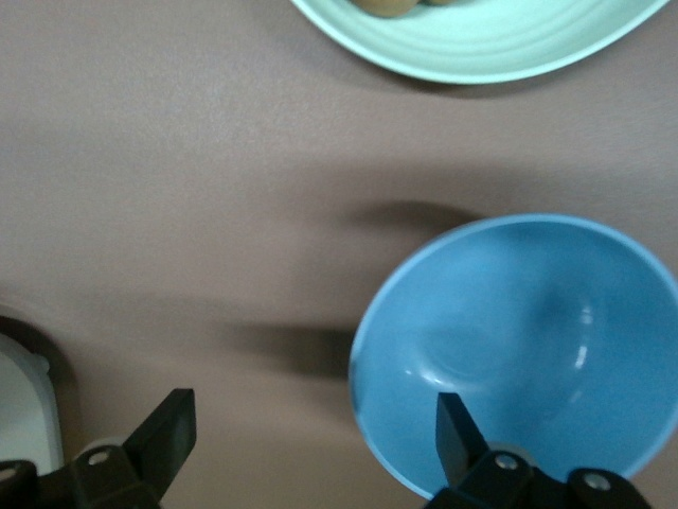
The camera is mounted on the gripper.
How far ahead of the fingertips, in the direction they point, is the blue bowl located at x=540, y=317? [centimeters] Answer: ~4.3 cm
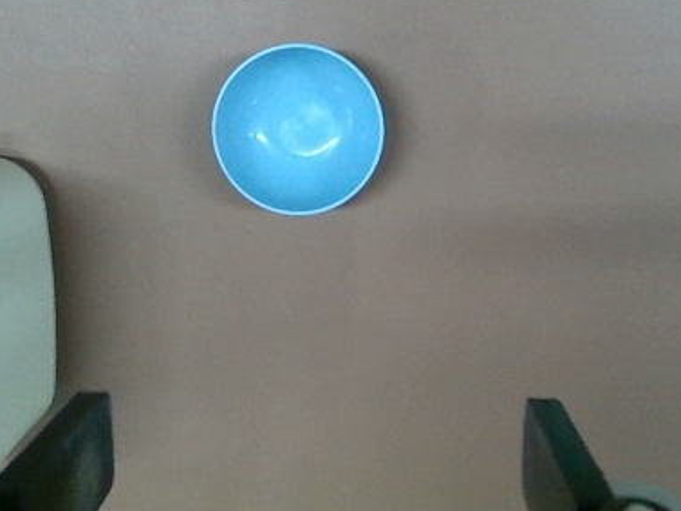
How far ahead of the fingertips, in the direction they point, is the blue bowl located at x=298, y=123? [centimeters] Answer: ~43.8 cm
